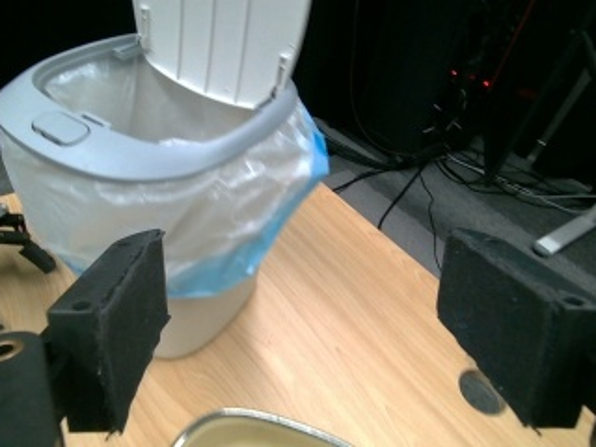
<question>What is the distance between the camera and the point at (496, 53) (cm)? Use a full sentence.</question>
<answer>The range from the camera to the point at (496, 53) is 188.4 cm.</answer>
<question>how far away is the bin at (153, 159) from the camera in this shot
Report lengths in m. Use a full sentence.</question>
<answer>The bin at (153, 159) sits 0.233 m from the camera.</answer>
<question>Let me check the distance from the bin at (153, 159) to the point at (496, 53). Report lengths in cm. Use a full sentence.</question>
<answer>In the real scene, the bin at (153, 159) and the point at (496, 53) are separated by 205.1 cm, point to point.</answer>
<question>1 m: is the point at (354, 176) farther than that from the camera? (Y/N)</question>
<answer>Y</answer>
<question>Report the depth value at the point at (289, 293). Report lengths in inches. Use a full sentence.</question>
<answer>In camera coordinates, the point at (289, 293) has a depth of 19.1 in.</answer>
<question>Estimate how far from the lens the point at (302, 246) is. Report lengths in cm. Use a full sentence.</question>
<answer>The point at (302, 246) sits 54.5 cm from the camera.</answer>
